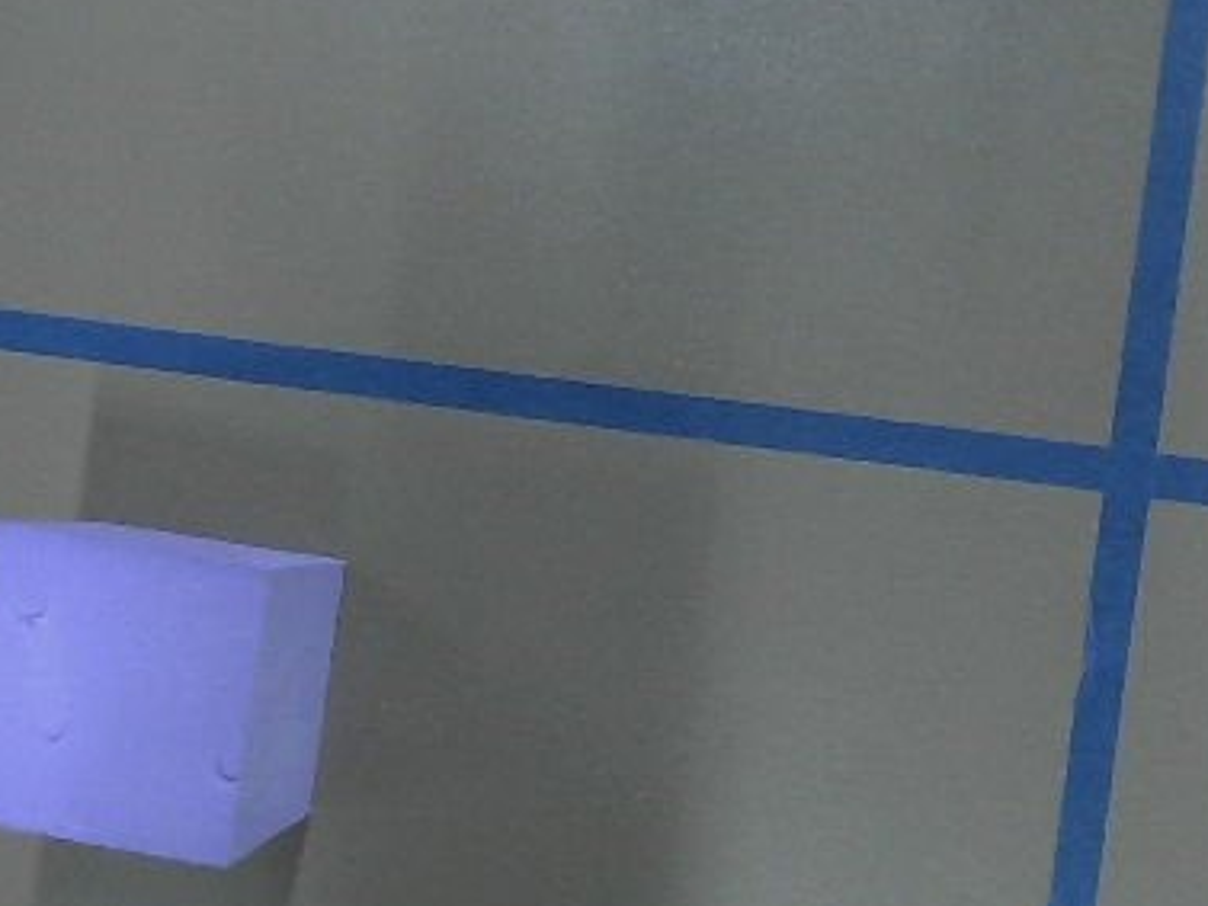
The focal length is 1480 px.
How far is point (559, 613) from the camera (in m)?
0.347
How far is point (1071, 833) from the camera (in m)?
0.332
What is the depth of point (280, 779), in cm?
32.2
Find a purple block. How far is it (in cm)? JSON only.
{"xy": [145, 667], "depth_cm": 29.6}
